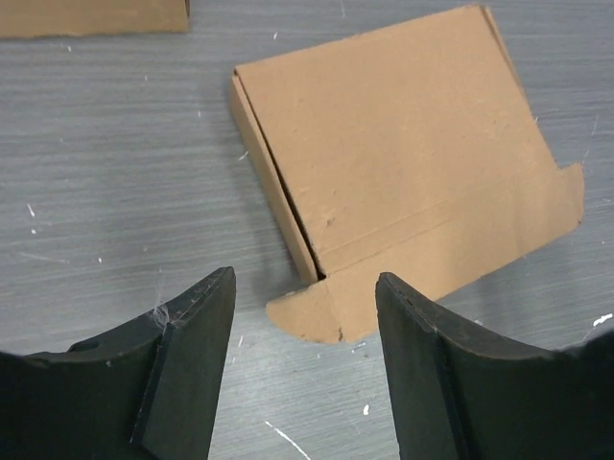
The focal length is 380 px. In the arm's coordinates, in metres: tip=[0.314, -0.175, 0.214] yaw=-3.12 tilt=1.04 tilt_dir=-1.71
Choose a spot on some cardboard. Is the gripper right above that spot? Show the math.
Cardboard: at (401, 157)
Going straight down, the gripper lands at: (247, 278)
Gap right in the picture ~ 0.118 m
Gap up in the picture ~ 0.101 m
Picture right, in the arm's axes = (cos(yaw), sin(yaw)) = (cos(-3.12), sin(-3.12)) = (-1.000, -0.022)
Picture up, in the arm's axes = (-sin(yaw), cos(yaw)) = (0.022, -1.000)
Move = gap right * picture right + gap up * picture up = 0.118 * (-1.000, -0.022) + 0.101 * (0.022, -1.000) = (-0.116, -0.104) m
New position = tip + move = (0.314, -0.175) + (-0.116, -0.104) = (0.198, -0.279) m
Length of the move = sqrt((-0.116)**2 + (-0.104)**2) = 0.156 m
Lined up (within 0.02 m)? 0.156 >= 0.02, so no
